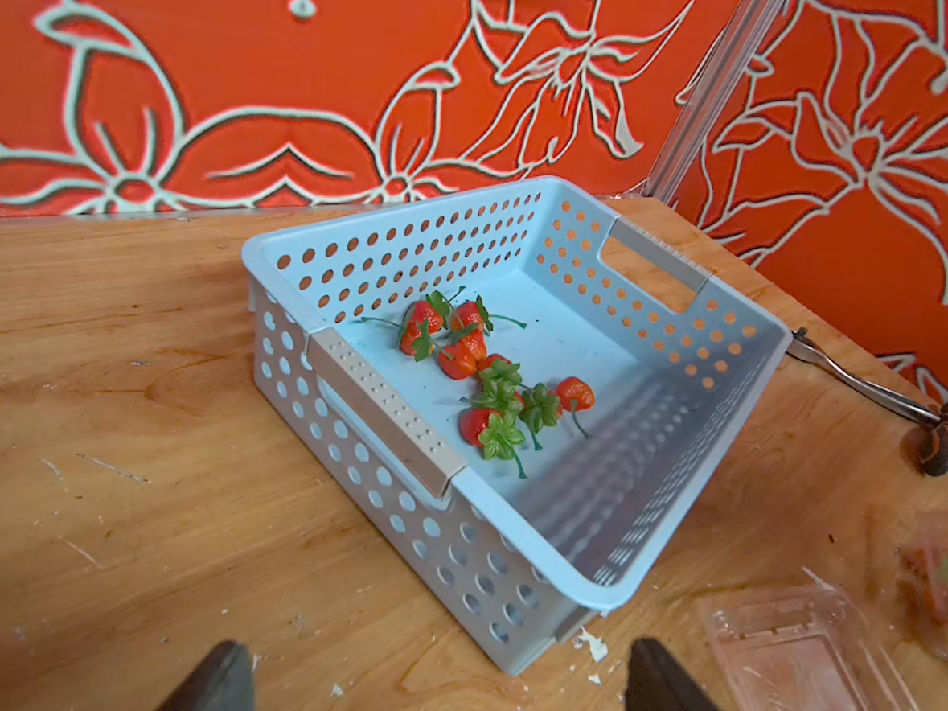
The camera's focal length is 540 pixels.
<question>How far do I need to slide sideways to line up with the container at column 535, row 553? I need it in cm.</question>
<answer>Right: 3.1 cm</answer>
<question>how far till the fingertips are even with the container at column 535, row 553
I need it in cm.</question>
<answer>6.7 cm</answer>
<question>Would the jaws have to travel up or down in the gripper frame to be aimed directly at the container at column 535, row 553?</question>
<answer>Down</answer>
